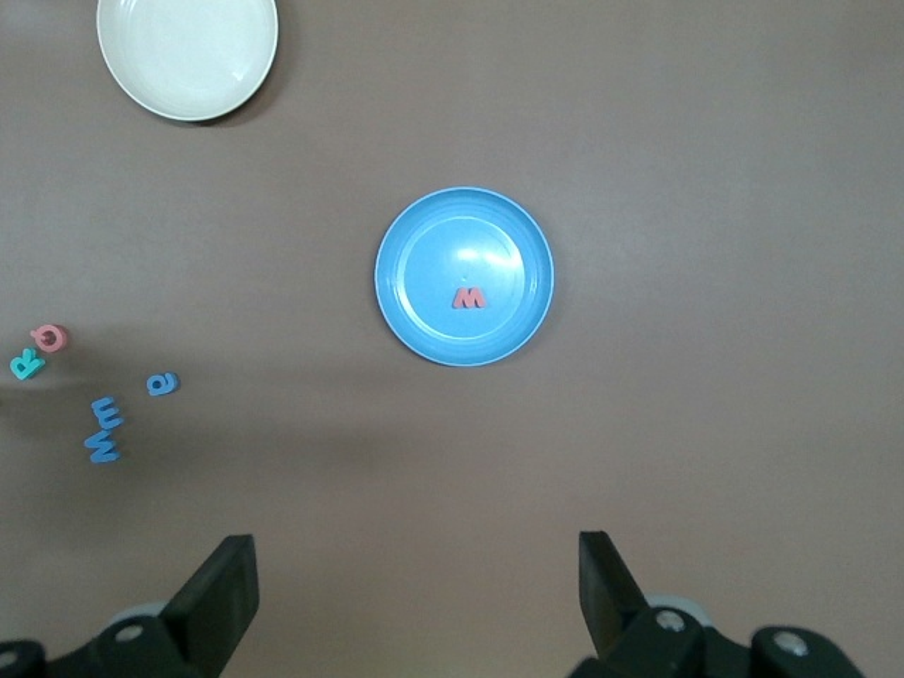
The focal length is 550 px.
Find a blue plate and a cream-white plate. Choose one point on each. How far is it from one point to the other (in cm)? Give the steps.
Blue plate: pixel (462, 276), depth ≈ 62.5 cm
Cream-white plate: pixel (189, 60), depth ≈ 61.3 cm
Difference across the image ≈ 39.4 cm
Depth difference = 62.5 − 61.3 = 1.2 cm
Straight-line distance = √(difference across the image² + depth difference²) = √(39.4² + 1.2²) = 39.4 cm
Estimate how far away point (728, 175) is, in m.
0.613
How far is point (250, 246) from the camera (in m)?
0.633
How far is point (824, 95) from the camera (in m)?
0.602
